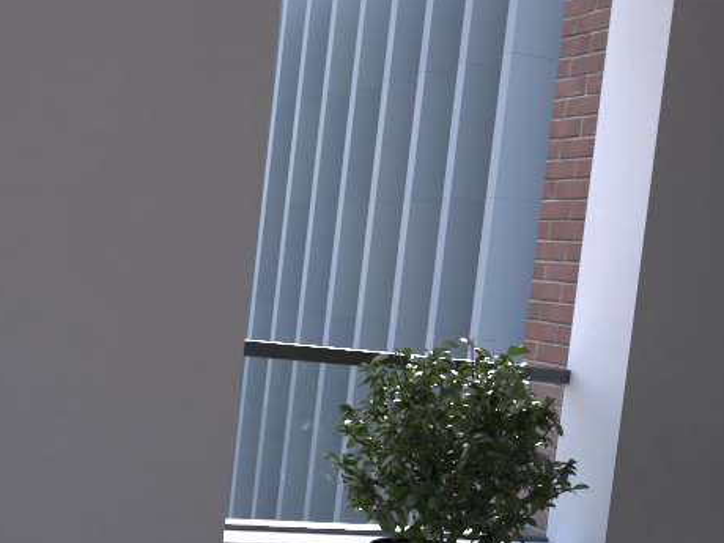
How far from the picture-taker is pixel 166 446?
3.91 m

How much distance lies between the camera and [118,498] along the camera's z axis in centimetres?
386

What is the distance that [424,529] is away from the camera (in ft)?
13.1

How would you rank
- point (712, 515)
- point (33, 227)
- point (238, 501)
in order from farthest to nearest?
point (712, 515)
point (238, 501)
point (33, 227)

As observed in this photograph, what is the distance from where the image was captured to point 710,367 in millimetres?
4648

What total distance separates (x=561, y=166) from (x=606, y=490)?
3.90 ft

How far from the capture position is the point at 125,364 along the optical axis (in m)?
3.86

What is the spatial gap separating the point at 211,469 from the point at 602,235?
1608 mm

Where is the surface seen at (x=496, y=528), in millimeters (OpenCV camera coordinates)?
(391, 747, 4050)

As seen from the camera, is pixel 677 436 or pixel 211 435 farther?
pixel 677 436

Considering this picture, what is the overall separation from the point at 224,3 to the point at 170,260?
729 mm

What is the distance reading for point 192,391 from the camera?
394 centimetres

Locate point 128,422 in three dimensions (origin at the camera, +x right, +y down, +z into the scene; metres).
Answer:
(-0.65, 0.42, 3.86)

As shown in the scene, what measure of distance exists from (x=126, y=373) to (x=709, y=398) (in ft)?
6.46

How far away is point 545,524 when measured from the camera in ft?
15.8

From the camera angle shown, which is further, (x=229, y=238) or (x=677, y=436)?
(x=677, y=436)

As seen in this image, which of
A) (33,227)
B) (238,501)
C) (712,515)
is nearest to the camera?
(33,227)

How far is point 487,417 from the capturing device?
394 cm

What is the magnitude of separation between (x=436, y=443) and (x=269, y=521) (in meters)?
0.76

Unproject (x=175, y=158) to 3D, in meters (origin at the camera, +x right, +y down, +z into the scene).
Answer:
(-0.52, -0.31, 3.89)

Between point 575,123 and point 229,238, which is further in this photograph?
point 575,123

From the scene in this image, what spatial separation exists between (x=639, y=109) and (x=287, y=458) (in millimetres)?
1606

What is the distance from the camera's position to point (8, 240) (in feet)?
12.2
